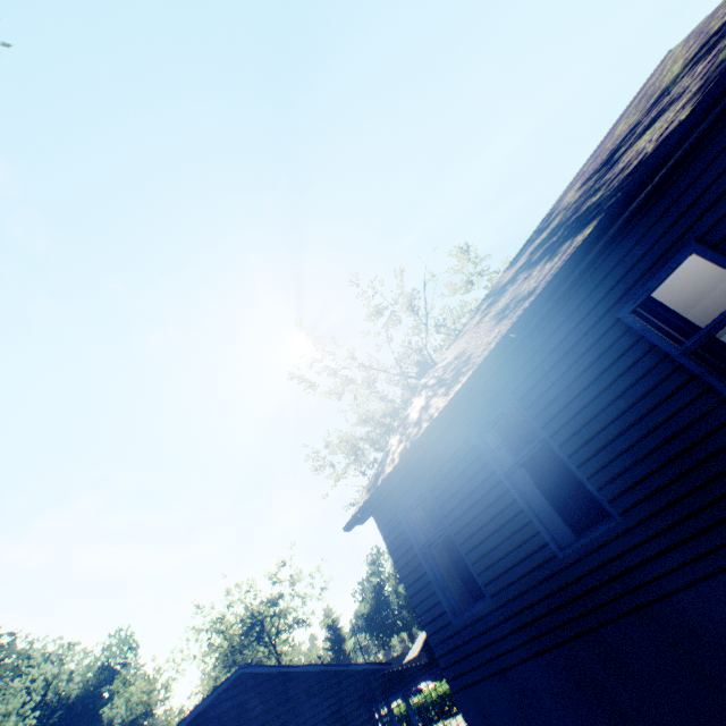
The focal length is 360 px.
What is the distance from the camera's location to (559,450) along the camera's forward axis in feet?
16.4

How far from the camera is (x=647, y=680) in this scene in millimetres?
4102

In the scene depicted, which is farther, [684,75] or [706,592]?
[684,75]

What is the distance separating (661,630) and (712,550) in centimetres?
110

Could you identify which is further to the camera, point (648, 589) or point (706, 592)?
point (648, 589)

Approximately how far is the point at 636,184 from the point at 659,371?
2.14 m

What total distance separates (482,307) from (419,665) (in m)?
16.9

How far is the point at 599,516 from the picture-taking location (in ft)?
16.1

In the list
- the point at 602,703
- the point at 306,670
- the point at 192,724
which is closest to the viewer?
the point at 602,703

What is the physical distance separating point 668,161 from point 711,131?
0.53 metres

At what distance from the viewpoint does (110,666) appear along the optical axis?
253 ft

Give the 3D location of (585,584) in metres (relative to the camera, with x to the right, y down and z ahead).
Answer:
(2.85, 2.84, 4.65)

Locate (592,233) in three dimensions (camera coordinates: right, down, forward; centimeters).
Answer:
(280, -158, 443)

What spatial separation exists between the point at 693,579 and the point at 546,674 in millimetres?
2476

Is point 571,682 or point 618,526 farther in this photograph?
point 571,682

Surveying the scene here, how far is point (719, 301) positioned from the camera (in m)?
10.6

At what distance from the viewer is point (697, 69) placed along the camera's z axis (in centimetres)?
479

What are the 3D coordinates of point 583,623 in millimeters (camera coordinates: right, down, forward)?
(2821, 3328, 4641)

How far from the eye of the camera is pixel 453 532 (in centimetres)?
633

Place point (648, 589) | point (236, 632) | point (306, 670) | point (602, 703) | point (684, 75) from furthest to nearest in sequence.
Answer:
point (236, 632) > point (306, 670) > point (684, 75) > point (602, 703) > point (648, 589)

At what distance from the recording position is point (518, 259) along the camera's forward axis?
395 inches

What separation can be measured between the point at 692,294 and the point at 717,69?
9068 millimetres

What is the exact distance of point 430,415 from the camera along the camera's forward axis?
699 cm
